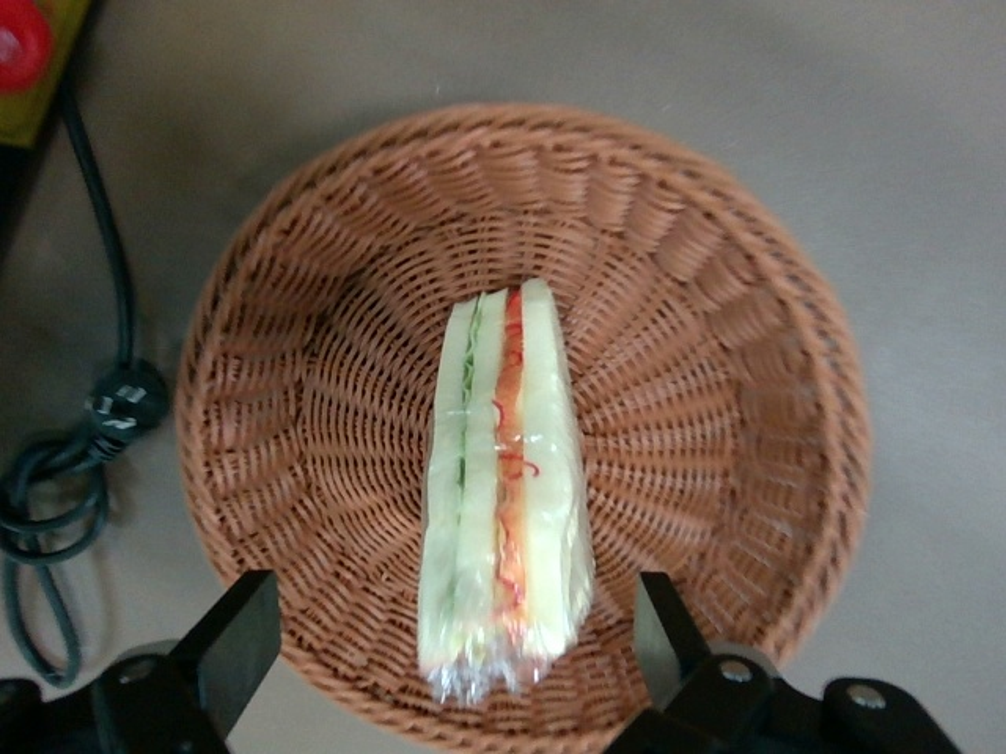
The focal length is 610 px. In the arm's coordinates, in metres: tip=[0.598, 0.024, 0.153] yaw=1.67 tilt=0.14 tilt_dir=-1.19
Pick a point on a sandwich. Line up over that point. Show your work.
Sandwich: pixel (503, 495)
Spot straight below the gripper: (488, 512)
Error right in the picture ≈ 0.004 m
Error up in the picture ≈ 0.005 m
Picture right, in the arm's axes = (cos(yaw), sin(yaw)) = (cos(1.67), sin(1.67)) = (-0.099, 0.995)
Picture up, in the arm's axes = (-sin(yaw), cos(yaw)) = (-0.995, -0.099)
Move = error right × picture right + error up × picture up = 0.004 × (-0.099, 0.995) + 0.005 × (-0.995, -0.099) = (-0.005, 0.003) m
Target = tip + move = (0.598, 0.024) + (-0.005, 0.003) = (0.593, 0.027) m
Length of the move = √((-0.005)² + 0.003²) = 0.006 m
Already lined up (within 0.02 m)? 0.006 < 0.02, so yes
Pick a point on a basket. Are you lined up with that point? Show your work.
Basket: pixel (315, 314)
Spot straight below the gripper: (488, 512)
Error right in the picture ≈ -0.097 m
Error up in the picture ≈ 0.060 m
Picture right, in the arm's axes = (cos(yaw), sin(yaw)) = (cos(1.67), sin(1.67)) = (-0.099, 0.995)
Picture up, in the arm's axes = (-sin(yaw), cos(yaw)) = (-0.995, -0.099)
Move = error right × picture right + error up × picture up = -0.097 × (-0.099, 0.995) + 0.060 × (-0.995, -0.099) = (-0.050, -0.102) m
Target = tip + move = (0.598, 0.024) + (-0.050, -0.102) = (0.548, -0.078) m
Length of the move = √((-0.050)² + (-0.102)²) = 0.114 m
Lined up (within 0.02 m)? 0.114 ≥ 0.02, so no
